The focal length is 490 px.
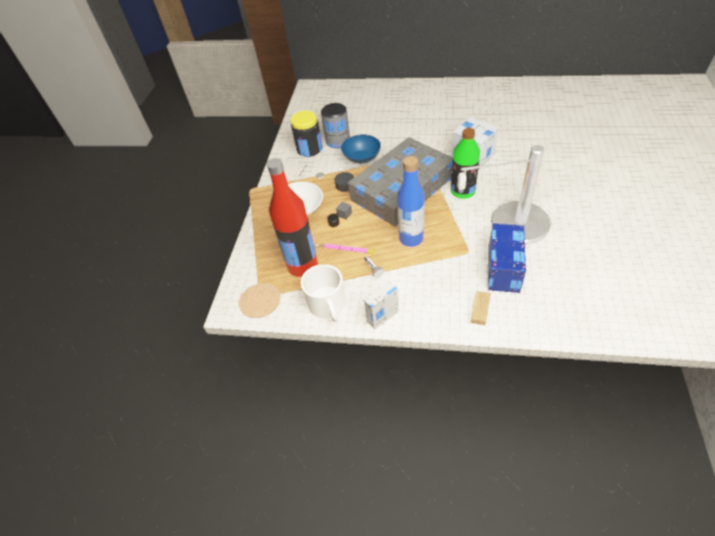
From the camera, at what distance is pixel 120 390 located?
1.697 metres

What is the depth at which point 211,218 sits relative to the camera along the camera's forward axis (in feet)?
7.257

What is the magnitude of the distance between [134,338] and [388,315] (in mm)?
1215

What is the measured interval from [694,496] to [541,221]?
2.925 ft

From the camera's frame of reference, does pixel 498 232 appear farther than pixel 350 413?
No

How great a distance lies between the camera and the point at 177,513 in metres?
1.424

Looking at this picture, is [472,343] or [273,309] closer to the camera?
[472,343]

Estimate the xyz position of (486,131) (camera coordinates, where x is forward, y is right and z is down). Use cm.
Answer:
(127.7, 33.6, -35.7)

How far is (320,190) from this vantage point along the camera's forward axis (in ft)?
4.157

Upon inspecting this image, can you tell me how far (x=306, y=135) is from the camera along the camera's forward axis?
1353 millimetres

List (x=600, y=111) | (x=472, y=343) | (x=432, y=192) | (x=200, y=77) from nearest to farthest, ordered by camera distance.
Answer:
(x=472, y=343) → (x=432, y=192) → (x=600, y=111) → (x=200, y=77)

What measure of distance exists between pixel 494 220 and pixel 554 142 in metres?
0.372

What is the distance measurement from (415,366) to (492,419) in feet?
0.964

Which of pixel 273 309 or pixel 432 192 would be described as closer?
pixel 273 309

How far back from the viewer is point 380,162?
127.3 cm

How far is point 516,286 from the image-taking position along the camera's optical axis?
3.391ft

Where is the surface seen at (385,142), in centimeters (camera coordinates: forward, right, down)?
(142.9, 8.3, -36.6)

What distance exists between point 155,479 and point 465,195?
123.7cm

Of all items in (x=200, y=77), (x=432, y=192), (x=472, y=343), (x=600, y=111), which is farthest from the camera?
(x=200, y=77)

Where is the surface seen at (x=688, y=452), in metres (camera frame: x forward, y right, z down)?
(1.403, 0.948, 0.529)

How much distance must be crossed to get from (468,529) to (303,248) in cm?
90.1

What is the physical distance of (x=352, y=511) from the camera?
4.541 feet

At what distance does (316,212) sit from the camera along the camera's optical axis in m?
1.266
